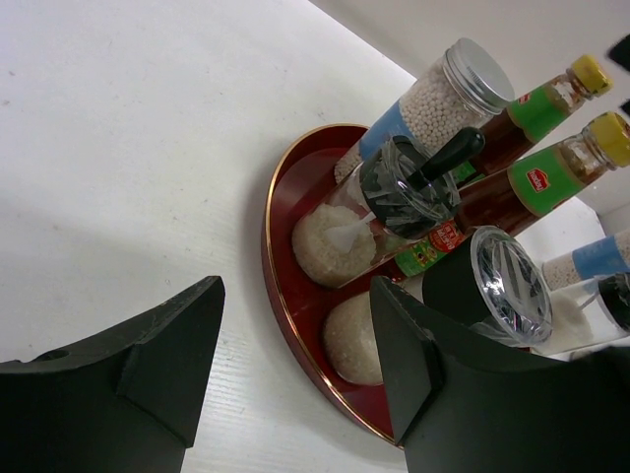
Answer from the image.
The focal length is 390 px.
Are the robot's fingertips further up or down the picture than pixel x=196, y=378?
up

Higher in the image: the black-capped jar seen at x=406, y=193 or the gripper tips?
the black-capped jar seen at x=406, y=193

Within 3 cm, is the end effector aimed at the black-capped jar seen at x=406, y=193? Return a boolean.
false

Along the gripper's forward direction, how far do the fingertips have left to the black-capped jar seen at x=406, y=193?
about 7.4 cm

